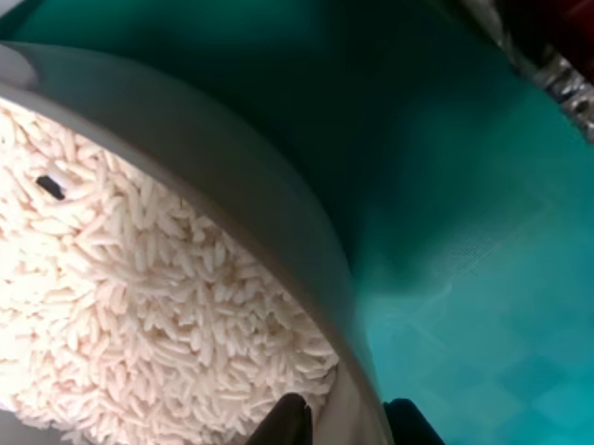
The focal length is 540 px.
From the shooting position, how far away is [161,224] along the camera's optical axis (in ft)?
0.340

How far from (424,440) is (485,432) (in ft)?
0.220

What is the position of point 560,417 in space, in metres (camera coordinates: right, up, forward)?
(0.063, -0.047, 0.121)

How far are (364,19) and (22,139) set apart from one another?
0.065 m

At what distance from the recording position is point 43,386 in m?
0.125

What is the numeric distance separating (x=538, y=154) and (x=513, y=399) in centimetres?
6.2

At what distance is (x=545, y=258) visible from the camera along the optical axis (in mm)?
102

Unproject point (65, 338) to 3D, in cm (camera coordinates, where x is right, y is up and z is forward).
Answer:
(-4.9, -2.5, 11.9)

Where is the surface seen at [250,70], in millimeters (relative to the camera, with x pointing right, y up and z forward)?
(-8, 26, 95)

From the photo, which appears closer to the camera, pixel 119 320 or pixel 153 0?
pixel 153 0

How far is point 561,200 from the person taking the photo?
95mm

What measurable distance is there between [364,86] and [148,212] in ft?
0.151

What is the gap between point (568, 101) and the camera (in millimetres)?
63

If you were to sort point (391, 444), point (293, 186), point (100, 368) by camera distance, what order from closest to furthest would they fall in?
point (391, 444)
point (293, 186)
point (100, 368)

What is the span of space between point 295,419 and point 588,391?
2.96 inches

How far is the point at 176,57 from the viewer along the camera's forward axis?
0.318 ft

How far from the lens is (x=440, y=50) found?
3.42 inches

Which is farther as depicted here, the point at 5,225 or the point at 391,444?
the point at 5,225

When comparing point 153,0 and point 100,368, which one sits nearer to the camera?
point 153,0

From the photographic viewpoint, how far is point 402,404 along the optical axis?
0.281 ft

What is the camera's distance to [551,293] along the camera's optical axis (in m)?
0.105

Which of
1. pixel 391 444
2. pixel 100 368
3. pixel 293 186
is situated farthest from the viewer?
pixel 100 368

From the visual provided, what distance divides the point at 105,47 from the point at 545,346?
0.106m
